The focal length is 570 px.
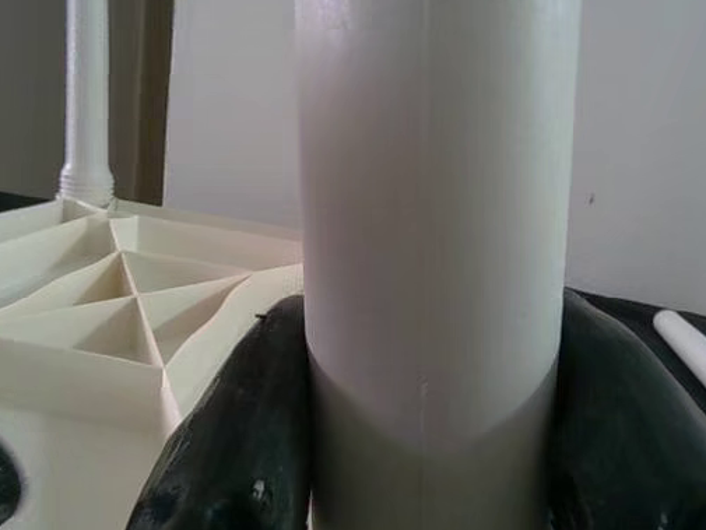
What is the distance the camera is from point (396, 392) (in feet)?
0.212

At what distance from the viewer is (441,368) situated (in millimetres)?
63

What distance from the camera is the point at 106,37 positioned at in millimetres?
548

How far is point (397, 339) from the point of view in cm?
6.3

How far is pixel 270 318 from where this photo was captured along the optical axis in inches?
3.06

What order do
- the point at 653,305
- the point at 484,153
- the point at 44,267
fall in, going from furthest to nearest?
1. the point at 653,305
2. the point at 44,267
3. the point at 484,153

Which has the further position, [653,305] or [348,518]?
[653,305]

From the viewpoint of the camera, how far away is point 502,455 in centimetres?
6.7

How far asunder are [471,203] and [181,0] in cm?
70.5

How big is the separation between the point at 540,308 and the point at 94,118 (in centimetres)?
56.1

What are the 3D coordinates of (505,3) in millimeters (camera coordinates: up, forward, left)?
(27, 58, -16)

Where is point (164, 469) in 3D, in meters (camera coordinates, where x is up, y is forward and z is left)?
(-0.022, 0.061, 0.020)

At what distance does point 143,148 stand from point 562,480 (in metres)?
0.711

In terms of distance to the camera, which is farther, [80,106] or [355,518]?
[80,106]

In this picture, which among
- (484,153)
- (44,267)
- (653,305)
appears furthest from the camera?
(653,305)

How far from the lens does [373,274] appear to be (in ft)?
0.207

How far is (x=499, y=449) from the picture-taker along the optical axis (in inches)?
2.61

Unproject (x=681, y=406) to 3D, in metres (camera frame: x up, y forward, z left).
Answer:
(-0.015, 0.059, -0.035)

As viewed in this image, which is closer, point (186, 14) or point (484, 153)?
point (484, 153)

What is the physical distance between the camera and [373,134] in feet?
0.200

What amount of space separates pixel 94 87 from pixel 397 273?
0.558 m

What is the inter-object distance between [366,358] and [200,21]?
68.8 cm

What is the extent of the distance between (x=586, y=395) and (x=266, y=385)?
1.44 inches
